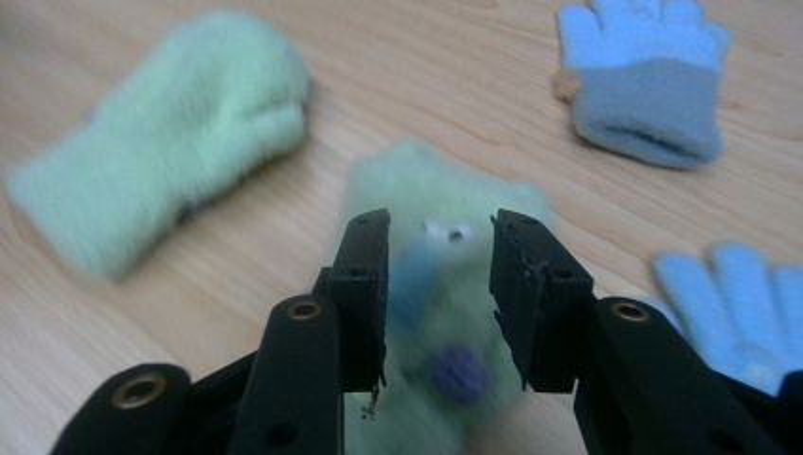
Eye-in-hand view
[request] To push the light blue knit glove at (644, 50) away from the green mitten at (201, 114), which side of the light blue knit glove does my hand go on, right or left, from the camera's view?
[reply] Left
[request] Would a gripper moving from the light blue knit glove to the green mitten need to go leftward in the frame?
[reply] Yes
